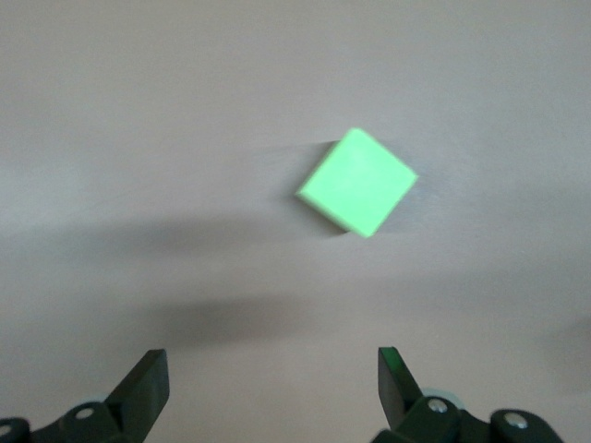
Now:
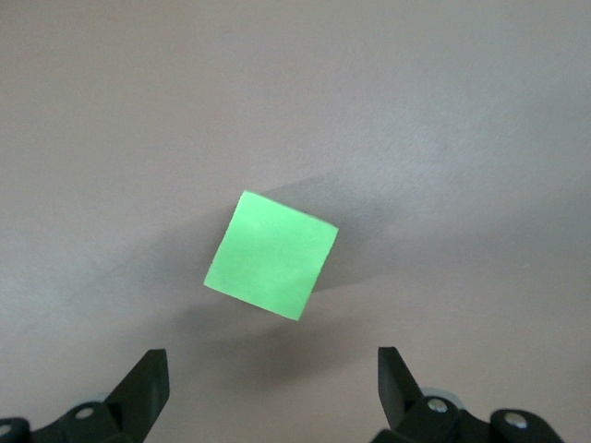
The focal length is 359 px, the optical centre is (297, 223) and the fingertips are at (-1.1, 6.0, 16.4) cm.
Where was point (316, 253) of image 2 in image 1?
[396, 189]
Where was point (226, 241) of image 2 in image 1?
[331, 161]
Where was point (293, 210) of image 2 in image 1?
[387, 153]
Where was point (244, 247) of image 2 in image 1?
[344, 170]
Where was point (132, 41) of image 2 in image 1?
out of view
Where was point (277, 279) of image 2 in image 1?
[363, 201]
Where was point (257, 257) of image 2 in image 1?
[353, 180]
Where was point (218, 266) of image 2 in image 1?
[321, 179]
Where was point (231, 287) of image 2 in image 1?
[327, 198]
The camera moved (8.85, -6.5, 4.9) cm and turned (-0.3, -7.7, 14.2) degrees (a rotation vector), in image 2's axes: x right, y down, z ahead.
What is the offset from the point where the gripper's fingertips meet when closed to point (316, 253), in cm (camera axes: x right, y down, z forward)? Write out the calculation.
Match in image 1: (396, 189)
Lens distortion: small
With the camera's turn undone = (396, 189) rotated by (0.3, 7.7, -14.2) degrees = (437, 155)
Parallax in x = 437 - 316 = 121 px
Pixels from centre = 437 - 297 = 140 px
Depth = (focal length × move right - pixels from centre × move ahead) / parallax = (359 × 8.85 - 140 × 4.9) / 121 = (3177.15 - 686) / 121 = 2491.15 / 121 = 20.6 cm
Right of the camera = (x - centre x) × depth / focal length = (316 - 297) × 20.6 / 359 = 1.1 cm
Down from the camera = (y - centre y) × depth / focal length = (253 - 223) × 20.6 / 359 = 1.7 cm
From the fingertips = (right, down, depth) - fingertips = (1.1, 1.7, 20.6) - (-1.1, 6.0, 16.4) = (2.2, -4.3, 4.2) cm
Between the fingers? no
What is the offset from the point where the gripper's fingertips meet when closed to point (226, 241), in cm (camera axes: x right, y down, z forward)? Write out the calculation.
Match in image 1: (331, 161)
Lens distortion: small
With the camera's turn undone = (331, 161) rotated by (0.3, 7.7, -14.2) degrees = (363, 145)
Parallax in x = 363 - 226 = 137 px
Pixels from centre = 363 - 297 = 66 px
Depth = (focal length × move right - pixels from centre × move ahead) / parallax = (359 × 8.85 - 66 × 4.9) / 137 = (3177.15 - 323.4) / 137 = 2853.75 / 137 = 20.8 cm
Right of the camera = (x - centre x) × depth / focal length = (226 - 297) × 20.8 / 359 = -4.1 cm
Down from the camera = (y - centre y) × depth / focal length = (241 - 223) × 20.8 / 359 = 1.0 cm
From the fingertips = (right, down, depth) - fingertips = (-4.1, 1.0, 20.8) - (-1.1, 6.0, 16.4) = (-3.0, -5.0, 4.4) cm
Between the fingers? no
